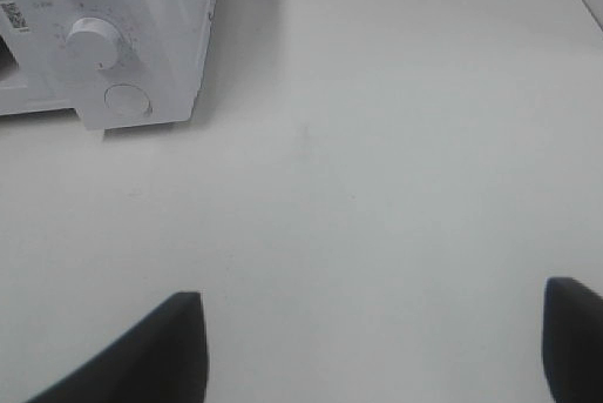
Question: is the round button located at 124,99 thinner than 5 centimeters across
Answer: Yep.

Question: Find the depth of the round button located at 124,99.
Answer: Approximately 49.8 centimeters.

